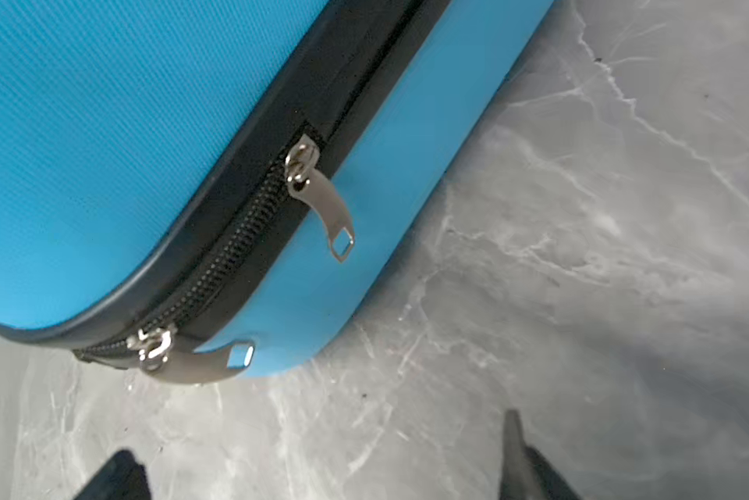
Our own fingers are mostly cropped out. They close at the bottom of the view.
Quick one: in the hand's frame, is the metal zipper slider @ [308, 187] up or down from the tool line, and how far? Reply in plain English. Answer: It's 2.4 centimeters up.
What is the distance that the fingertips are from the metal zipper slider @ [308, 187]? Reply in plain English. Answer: It measures 6.3 centimeters.
